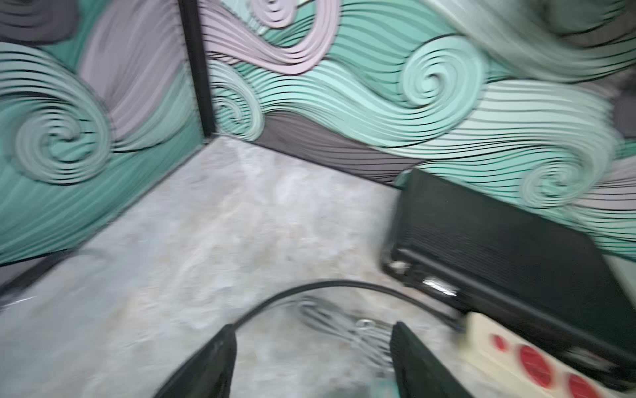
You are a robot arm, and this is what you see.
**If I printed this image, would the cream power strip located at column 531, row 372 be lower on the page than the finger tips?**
yes

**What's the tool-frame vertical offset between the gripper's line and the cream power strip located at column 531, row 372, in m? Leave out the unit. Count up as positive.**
-0.164

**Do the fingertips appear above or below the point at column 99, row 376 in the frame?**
above

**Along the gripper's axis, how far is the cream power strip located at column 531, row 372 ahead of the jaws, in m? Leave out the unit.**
0.070

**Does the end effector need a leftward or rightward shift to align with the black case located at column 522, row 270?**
right

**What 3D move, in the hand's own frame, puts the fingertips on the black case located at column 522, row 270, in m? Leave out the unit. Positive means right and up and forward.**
[0.265, -0.110, 0.153]

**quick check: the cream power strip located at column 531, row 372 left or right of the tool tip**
right

